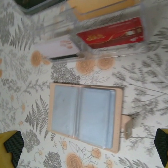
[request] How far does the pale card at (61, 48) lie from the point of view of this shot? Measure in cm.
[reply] About 24.5 cm
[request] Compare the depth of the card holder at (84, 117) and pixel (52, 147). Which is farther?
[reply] Pixel (52, 147)
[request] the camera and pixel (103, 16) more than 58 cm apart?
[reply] No
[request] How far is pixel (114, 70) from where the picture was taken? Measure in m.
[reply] About 0.228 m
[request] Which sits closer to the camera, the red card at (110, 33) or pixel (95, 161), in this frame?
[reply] The red card at (110, 33)
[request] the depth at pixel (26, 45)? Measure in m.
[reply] About 0.363 m
